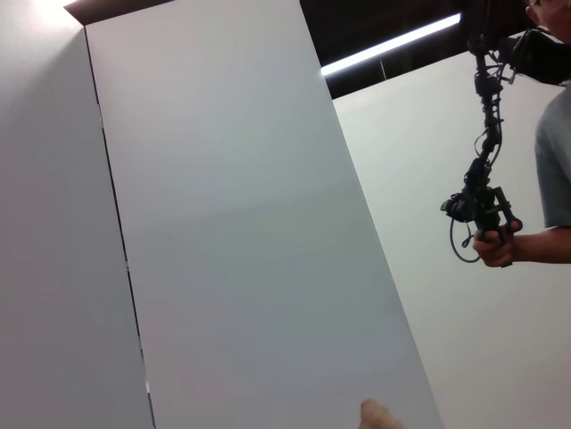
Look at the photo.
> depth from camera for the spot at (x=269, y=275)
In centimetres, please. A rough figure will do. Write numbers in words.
eighty-eight centimetres
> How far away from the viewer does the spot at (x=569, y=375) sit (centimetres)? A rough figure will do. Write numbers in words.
two hundred fifty-one centimetres
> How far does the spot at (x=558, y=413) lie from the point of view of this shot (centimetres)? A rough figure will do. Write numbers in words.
two hundred forty-eight centimetres
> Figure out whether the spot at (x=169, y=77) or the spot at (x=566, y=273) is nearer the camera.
the spot at (x=169, y=77)
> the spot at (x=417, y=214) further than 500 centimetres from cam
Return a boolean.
false
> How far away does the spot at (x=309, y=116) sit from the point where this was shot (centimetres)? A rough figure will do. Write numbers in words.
ninety-four centimetres
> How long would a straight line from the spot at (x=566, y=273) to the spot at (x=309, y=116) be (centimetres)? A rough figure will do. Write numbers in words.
two hundred twenty-four centimetres
